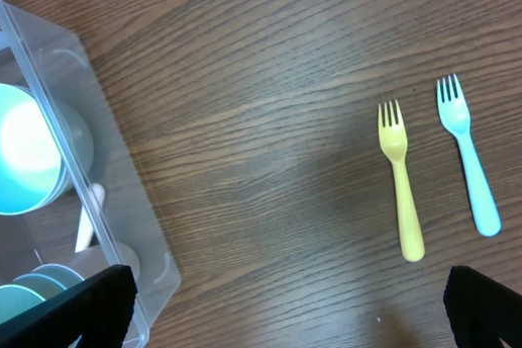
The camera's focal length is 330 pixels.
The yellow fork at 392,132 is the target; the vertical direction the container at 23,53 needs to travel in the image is down.
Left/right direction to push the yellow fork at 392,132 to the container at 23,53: left.
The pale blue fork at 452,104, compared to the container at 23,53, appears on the right side in the image.
